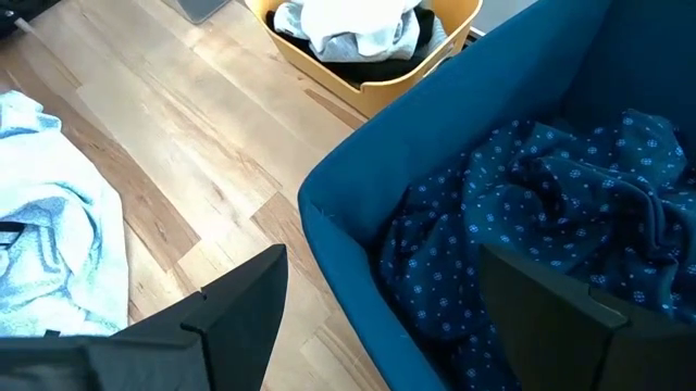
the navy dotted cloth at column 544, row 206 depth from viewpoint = 8.2 in
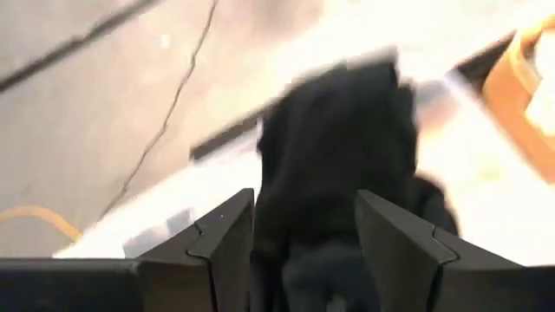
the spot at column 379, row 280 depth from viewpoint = 3.3 in
